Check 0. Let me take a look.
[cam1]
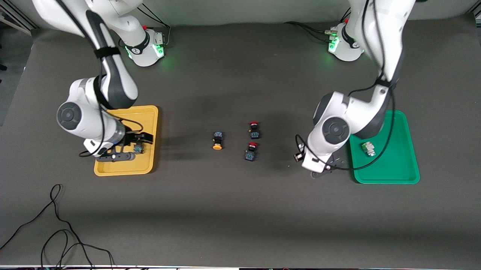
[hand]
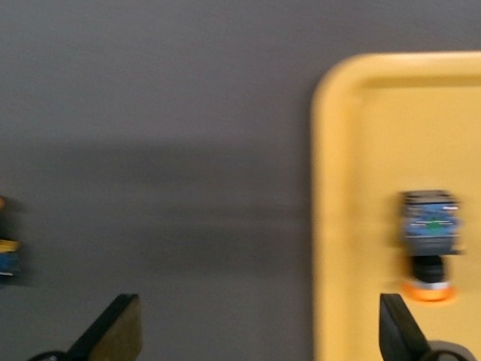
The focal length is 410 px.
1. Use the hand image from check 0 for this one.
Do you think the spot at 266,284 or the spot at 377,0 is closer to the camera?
The spot at 377,0.
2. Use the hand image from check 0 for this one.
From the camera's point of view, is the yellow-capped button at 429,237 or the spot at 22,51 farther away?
The spot at 22,51.
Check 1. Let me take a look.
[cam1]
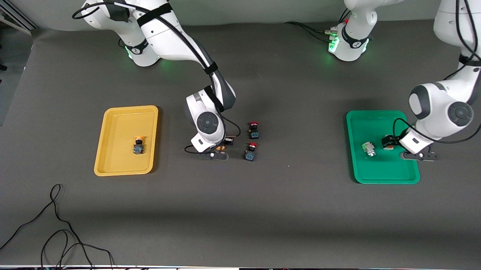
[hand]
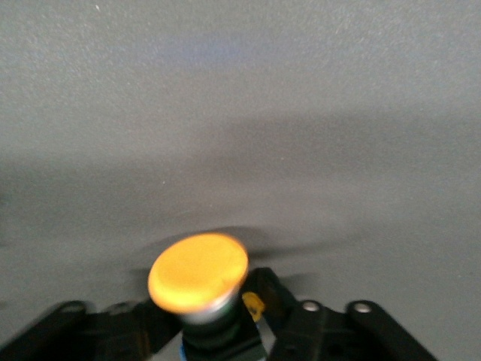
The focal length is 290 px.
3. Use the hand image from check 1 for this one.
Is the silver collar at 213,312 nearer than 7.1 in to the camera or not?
Yep.
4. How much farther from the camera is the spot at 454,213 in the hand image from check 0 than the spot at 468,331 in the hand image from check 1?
3.7 in.
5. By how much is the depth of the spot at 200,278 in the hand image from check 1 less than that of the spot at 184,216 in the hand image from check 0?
8.8 in.
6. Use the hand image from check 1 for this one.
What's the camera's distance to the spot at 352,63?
4.9 in.
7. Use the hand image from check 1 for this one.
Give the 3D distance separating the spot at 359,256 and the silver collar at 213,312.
3.3 in.
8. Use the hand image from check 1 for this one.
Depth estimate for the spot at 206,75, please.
4.9 in.
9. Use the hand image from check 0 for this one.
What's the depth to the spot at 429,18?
10.3 in.
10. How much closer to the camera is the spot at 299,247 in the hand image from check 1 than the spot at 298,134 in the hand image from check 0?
5.9 in.
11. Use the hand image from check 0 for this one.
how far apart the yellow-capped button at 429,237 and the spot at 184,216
7.4 in.
